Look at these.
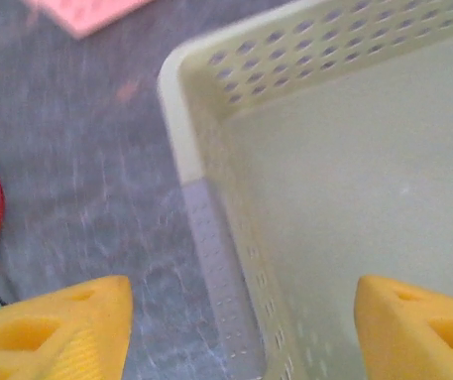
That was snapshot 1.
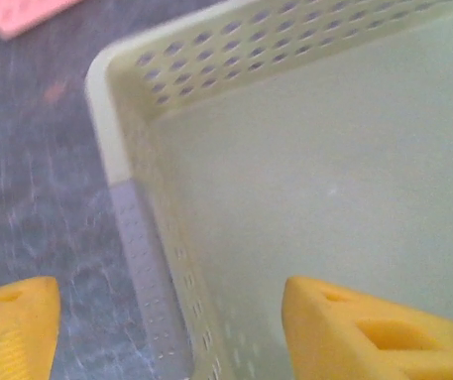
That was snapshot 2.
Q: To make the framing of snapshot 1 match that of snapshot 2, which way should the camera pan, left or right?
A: Right
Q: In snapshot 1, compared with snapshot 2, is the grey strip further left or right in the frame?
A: Right
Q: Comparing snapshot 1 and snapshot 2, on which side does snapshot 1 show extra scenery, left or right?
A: Left
